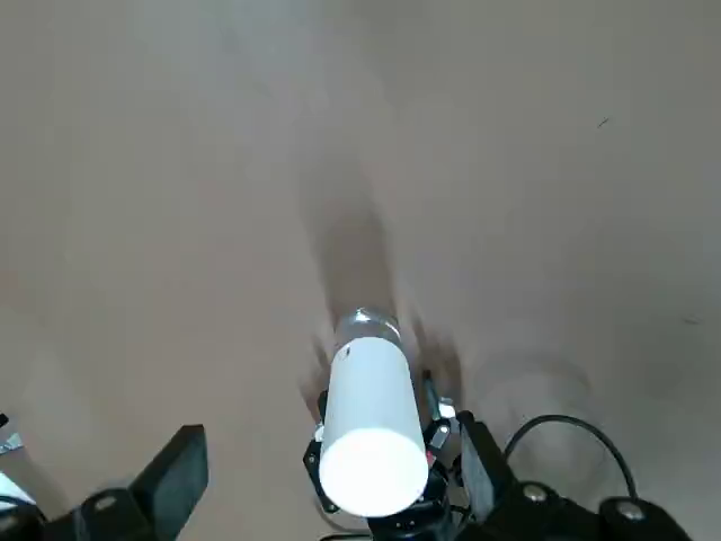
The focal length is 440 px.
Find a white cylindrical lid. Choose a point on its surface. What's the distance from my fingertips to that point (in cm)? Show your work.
Where the fingertips would meet: at (338, 425), depth ≈ 15.6 cm
White cylindrical lid: at (374, 462), depth ≈ 22.6 cm
Forward = object depth - fingertip depth = 22.6 - 15.6 = 7.0 cm
Right of the fingertips ≈ 1.5 cm
Down from the fingertips ≈ 4.4 cm
Total distance = sqrt(forward^2 + right^2 + down^2) = sqrt(7.0^2 + 1.5^2 + 4.4^2) = 8.4 cm
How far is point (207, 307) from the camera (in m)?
0.39
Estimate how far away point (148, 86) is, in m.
0.34
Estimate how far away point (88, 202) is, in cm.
36.3
